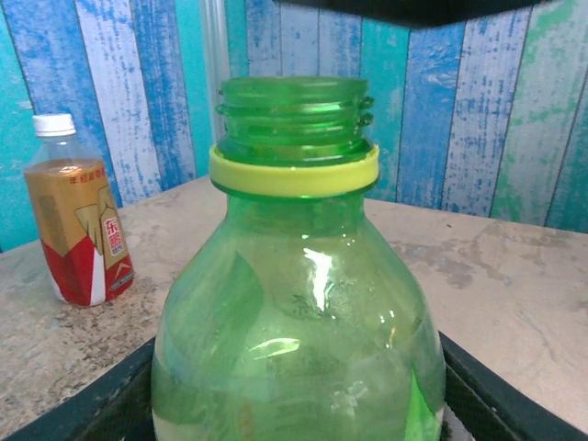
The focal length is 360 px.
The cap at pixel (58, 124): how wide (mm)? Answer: About 19 mm, judging by the image.
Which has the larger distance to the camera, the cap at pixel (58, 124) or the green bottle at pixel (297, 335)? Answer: The cap is more distant.
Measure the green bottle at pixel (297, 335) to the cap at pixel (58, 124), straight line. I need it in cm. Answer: Around 34.4 cm.
